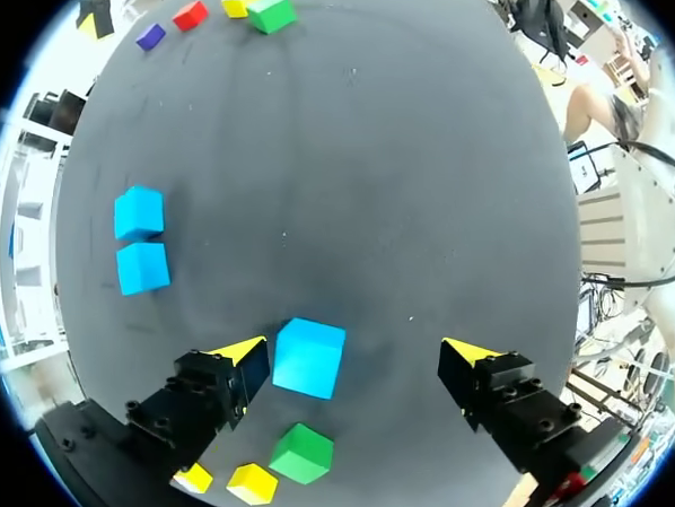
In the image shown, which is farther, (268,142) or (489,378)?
(268,142)

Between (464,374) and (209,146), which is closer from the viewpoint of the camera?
(464,374)

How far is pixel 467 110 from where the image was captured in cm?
12.2

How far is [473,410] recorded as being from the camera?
0.204 feet

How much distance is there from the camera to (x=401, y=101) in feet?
0.415

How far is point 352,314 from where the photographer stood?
129 millimetres

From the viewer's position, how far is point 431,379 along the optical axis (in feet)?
0.409

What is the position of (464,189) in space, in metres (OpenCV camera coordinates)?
(0.075, -0.039, 0.123)

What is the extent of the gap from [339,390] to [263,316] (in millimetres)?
65

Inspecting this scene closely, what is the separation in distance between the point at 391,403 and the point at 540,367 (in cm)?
12.2

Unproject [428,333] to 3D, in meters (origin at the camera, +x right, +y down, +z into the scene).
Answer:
(0.052, 0.047, 0.125)

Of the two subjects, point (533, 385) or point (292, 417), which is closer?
point (533, 385)

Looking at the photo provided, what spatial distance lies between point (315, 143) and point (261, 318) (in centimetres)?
10.9

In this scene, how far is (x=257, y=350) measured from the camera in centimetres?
9.9

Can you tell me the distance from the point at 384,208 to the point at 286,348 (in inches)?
3.48

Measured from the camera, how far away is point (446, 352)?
0.311ft

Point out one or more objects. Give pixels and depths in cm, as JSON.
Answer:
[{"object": "small light-blue cube", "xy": [308, 358], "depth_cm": 10.1}]

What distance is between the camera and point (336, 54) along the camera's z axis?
13.0cm
